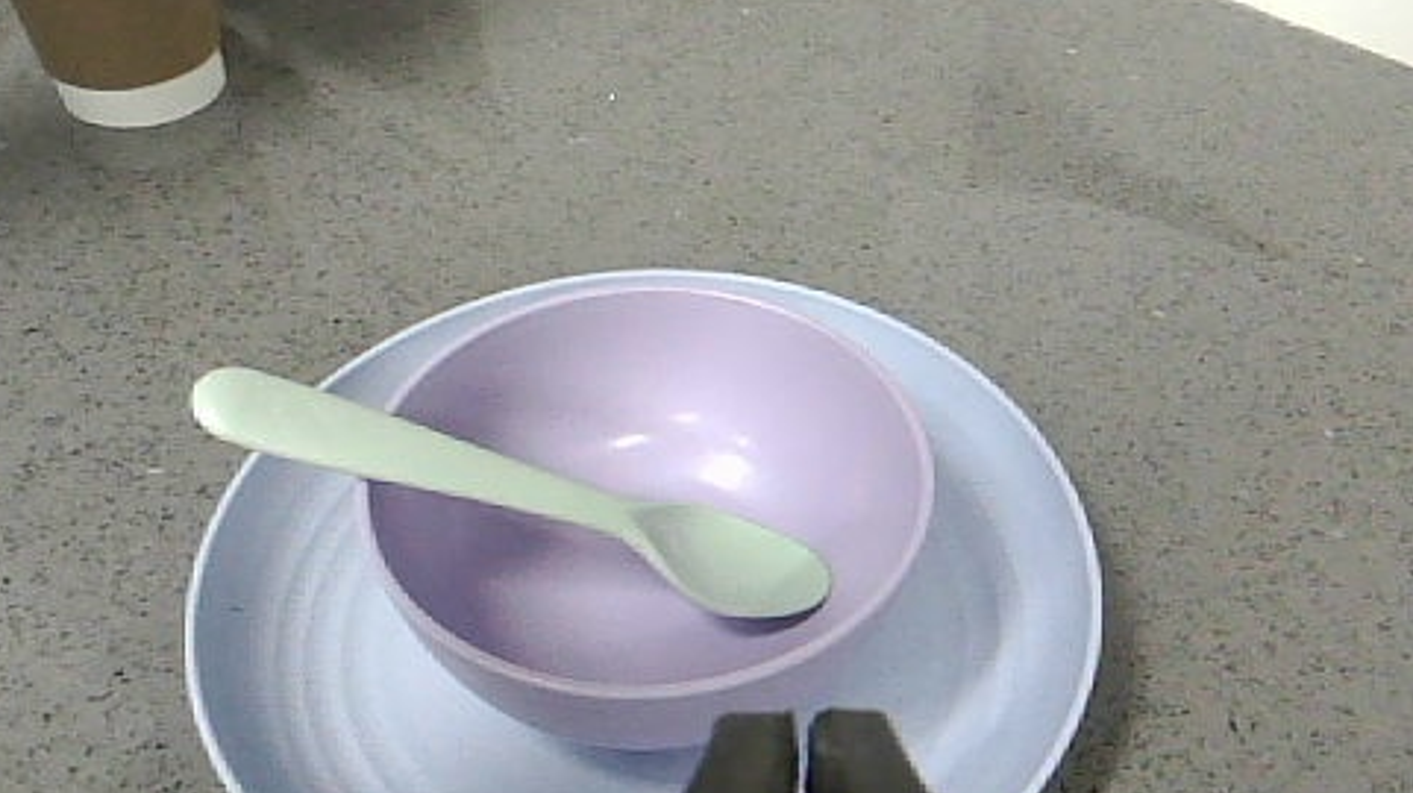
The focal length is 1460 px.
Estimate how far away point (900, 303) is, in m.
0.495
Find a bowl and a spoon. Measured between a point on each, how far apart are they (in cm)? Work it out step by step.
Bowl: at (647, 392), depth ≈ 41.0 cm
Spoon: at (738, 568), depth ≈ 37.9 cm
Difference across the image ≈ 5.5 cm
Depth difference = 41.0 − 37.9 = 3.1 cm
Total distance = √(difference across the image² + depth difference²) = √(5.5² + 3.1²) = 6.3 cm
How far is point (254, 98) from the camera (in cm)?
57.0
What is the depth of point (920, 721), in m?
0.368
